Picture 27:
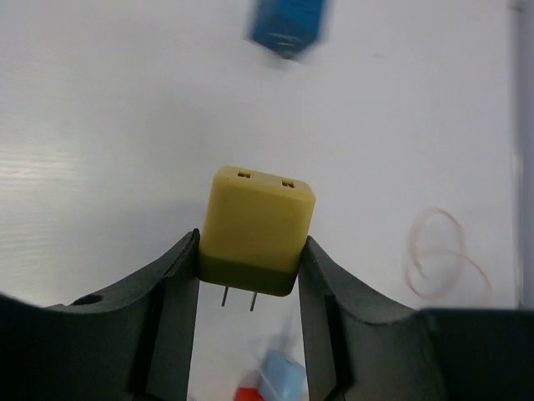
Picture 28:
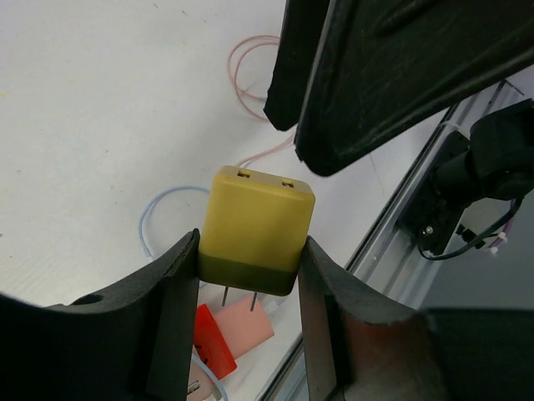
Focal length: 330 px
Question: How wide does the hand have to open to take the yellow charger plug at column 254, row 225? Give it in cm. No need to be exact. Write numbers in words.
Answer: four centimetres

